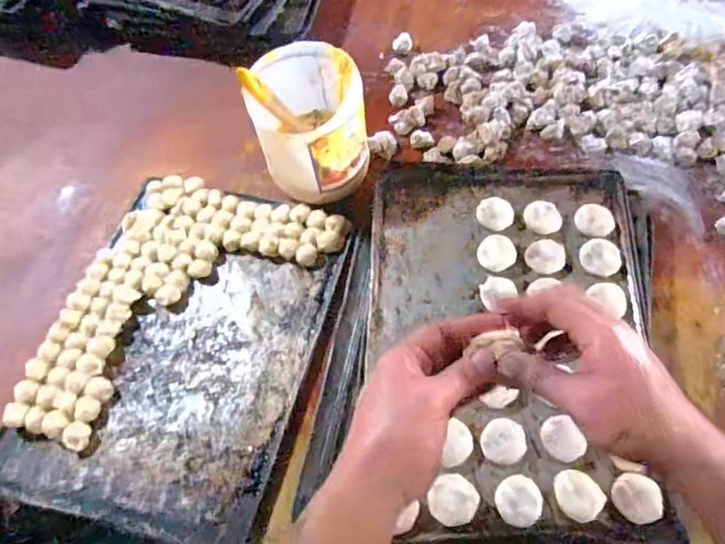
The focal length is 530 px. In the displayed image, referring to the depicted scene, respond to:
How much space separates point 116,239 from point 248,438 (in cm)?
33.7

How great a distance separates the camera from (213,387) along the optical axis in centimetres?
66.4

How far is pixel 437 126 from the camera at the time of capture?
32.70 inches

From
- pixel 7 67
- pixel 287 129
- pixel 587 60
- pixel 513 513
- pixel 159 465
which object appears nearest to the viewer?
pixel 513 513

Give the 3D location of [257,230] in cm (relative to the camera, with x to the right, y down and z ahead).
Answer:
(-14.4, -5.8, 74.2)

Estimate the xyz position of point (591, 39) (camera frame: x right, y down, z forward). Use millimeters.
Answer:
(388, -395, 867)

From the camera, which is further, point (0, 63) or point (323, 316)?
point (0, 63)

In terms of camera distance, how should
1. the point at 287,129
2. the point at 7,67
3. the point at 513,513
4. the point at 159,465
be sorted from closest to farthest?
1. the point at 513,513
2. the point at 159,465
3. the point at 287,129
4. the point at 7,67

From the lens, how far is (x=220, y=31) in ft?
2.843

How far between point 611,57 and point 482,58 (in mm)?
205

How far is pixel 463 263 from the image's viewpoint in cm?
65.9

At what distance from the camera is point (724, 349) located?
616mm

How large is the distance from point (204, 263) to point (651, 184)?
640 millimetres

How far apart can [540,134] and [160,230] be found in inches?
22.38

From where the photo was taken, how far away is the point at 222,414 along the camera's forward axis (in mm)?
649

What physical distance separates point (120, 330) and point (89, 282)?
0.079 meters

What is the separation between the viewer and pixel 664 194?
731 mm

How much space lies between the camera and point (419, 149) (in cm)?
80.4

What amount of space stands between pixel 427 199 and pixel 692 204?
38.3 cm

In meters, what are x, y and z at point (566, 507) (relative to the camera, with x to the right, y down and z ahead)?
(0.199, 0.229, 0.506)

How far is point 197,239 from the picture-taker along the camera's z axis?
0.740 m

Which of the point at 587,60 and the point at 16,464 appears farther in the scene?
the point at 587,60

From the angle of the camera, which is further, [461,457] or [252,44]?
[252,44]
